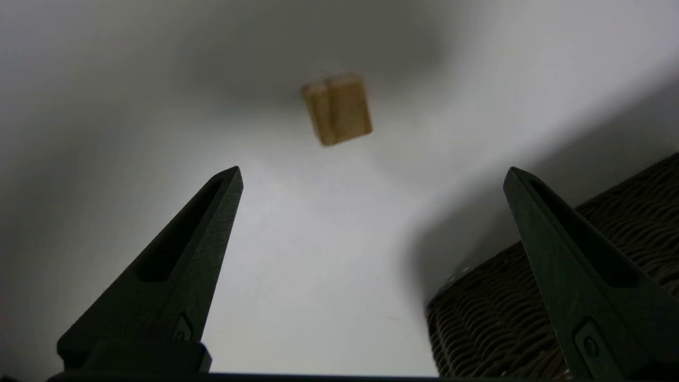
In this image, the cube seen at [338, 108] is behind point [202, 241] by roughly 7.2 cm.
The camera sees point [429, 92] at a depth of 19.9 cm.
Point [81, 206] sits 16.9 cm from the camera.
